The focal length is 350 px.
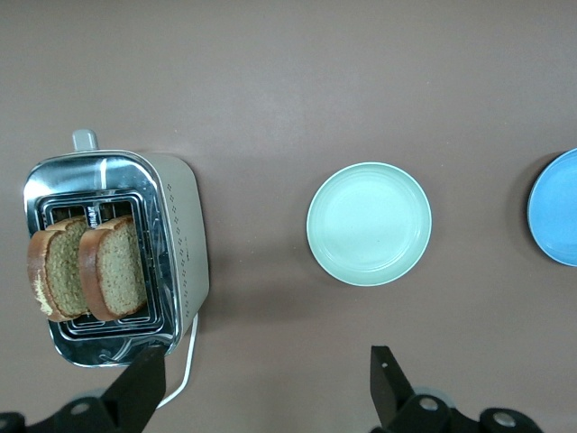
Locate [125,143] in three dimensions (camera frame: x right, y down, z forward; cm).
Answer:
(-25.9, -12.0, 54.4)

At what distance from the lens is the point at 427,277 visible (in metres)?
0.589

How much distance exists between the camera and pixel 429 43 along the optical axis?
1.749 ft

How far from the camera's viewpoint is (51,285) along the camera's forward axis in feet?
1.139

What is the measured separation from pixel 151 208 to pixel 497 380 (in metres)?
0.648

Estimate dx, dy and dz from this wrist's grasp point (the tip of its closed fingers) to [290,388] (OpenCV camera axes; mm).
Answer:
(9, 234, 450)

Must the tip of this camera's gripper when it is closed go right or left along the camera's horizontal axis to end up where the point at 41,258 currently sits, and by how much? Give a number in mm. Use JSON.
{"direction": "left", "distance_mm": 234}

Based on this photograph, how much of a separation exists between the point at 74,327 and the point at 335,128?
1.453 ft

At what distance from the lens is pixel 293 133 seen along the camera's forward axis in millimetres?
548

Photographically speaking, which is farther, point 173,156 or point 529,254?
point 529,254

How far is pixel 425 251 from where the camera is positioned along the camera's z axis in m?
0.582

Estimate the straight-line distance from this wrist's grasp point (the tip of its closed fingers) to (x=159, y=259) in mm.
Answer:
270

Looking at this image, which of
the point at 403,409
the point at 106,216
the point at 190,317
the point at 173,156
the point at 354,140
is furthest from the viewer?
the point at 354,140

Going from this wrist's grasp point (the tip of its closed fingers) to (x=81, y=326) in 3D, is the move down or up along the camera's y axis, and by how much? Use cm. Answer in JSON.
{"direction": "down", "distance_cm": 6.0}

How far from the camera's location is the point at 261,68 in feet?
1.746

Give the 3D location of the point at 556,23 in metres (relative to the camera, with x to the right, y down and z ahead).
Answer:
(0.407, -0.301, 0.534)

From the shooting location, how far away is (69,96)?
0.531m

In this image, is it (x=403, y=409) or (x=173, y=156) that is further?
(x=173, y=156)

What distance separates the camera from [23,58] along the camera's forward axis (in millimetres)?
521

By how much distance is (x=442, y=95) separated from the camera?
1.788ft

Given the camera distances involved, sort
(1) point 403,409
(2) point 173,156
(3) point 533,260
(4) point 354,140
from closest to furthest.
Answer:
(1) point 403,409, (2) point 173,156, (4) point 354,140, (3) point 533,260

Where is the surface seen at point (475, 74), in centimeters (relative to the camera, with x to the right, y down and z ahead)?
(28.8, -22.8, 54.2)

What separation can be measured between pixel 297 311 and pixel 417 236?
0.235 m

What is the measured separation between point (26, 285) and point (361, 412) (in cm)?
61.5

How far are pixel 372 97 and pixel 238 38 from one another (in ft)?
0.735

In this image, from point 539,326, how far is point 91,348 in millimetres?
699

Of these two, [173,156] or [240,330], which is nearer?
[173,156]
